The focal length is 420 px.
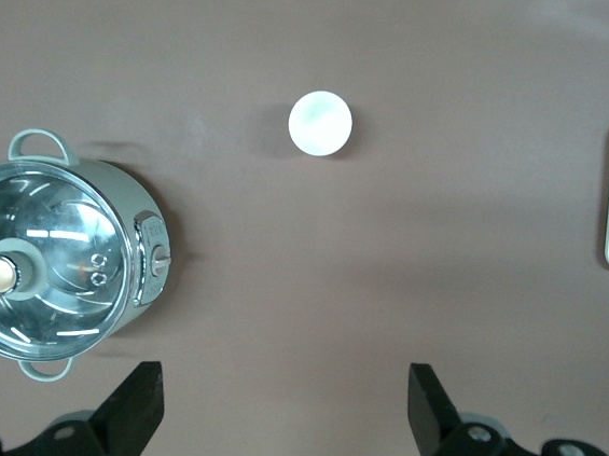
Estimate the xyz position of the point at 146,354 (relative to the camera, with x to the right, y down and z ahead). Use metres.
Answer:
(-0.244, 0.195, 0.646)

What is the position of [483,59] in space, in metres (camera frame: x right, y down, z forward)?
(0.249, -0.234, 0.572)

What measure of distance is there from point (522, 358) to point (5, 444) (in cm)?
82.5

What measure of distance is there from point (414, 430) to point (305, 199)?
0.479 meters

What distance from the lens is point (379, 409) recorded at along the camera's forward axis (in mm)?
643

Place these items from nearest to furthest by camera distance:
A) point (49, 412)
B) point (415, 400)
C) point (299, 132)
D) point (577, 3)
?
1. point (415, 400)
2. point (299, 132)
3. point (577, 3)
4. point (49, 412)

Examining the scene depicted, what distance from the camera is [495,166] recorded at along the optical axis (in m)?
0.591

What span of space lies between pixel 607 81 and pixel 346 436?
25.38 inches

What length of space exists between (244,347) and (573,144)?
56.5 centimetres

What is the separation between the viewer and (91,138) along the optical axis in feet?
1.992

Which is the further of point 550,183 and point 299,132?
point 550,183

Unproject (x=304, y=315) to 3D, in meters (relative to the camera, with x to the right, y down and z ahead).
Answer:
(0.000, 0.131, 0.629)

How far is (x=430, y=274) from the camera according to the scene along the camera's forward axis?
2.015ft

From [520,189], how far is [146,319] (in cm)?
58.8

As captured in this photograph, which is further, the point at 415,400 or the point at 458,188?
the point at 458,188

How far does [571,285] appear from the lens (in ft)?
1.997

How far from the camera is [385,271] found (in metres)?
0.616

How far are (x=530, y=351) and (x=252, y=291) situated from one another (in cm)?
43.1

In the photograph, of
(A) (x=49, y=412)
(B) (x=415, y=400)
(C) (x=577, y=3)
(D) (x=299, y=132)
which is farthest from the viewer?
(A) (x=49, y=412)

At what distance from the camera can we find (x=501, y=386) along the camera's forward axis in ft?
2.071

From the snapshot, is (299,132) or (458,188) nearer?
(299,132)

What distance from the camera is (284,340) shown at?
2.083 ft

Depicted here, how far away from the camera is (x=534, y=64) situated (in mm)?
571
